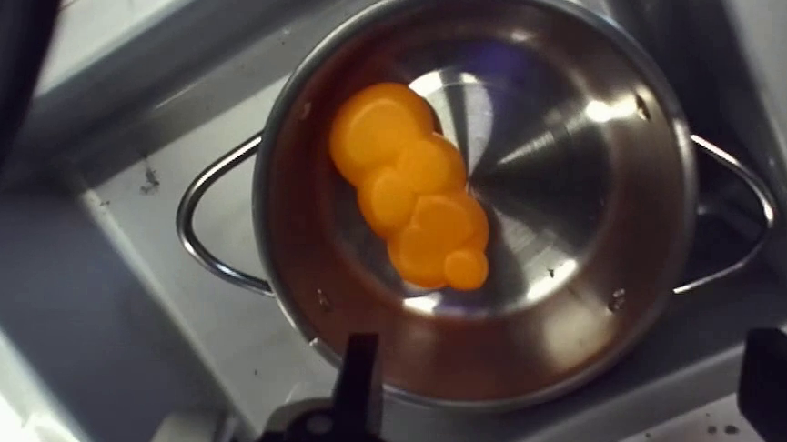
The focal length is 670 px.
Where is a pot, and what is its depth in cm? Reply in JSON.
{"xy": [505, 362], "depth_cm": 21.0}
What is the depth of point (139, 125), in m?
0.238
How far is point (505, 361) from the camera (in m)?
0.210
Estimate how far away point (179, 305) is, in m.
0.264
